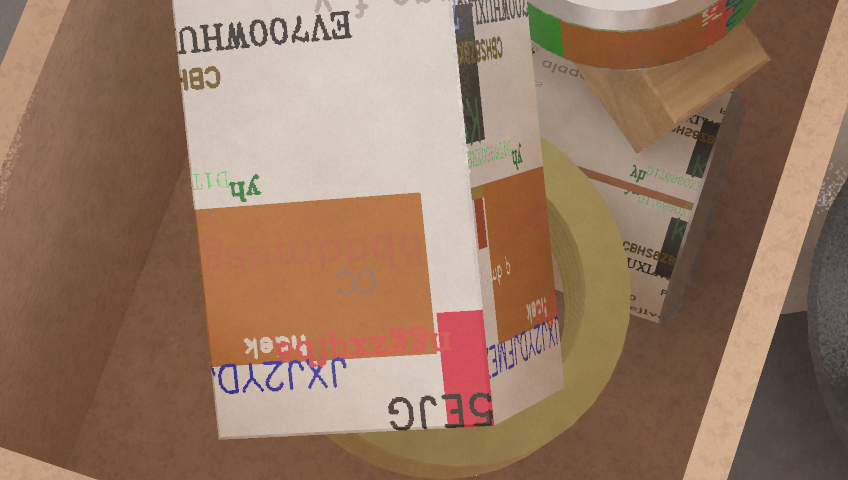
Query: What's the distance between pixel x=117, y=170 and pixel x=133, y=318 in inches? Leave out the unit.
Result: 4
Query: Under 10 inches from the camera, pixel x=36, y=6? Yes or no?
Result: no
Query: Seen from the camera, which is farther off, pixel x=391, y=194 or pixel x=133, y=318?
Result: pixel x=133, y=318
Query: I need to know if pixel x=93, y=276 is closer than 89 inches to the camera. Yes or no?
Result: yes
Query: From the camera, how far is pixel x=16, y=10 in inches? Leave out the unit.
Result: 41
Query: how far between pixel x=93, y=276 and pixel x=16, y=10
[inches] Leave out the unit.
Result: 5
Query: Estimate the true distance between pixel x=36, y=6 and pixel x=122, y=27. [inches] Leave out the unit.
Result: 3
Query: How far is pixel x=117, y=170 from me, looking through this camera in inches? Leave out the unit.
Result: 36
